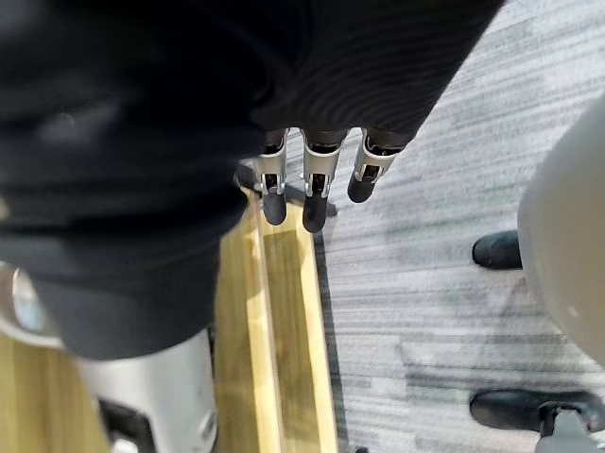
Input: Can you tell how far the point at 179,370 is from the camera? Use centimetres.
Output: 6.3 cm
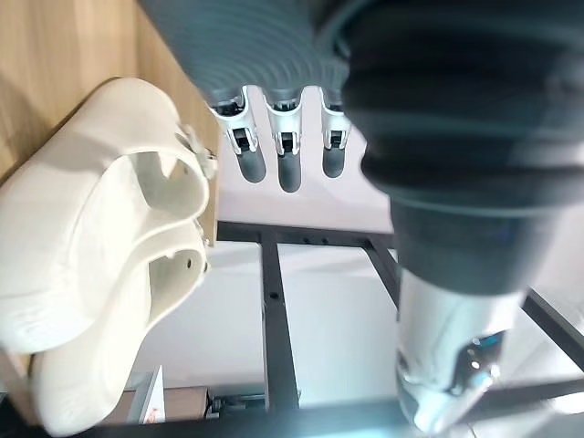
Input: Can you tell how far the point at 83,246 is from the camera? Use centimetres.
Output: 11.5 cm
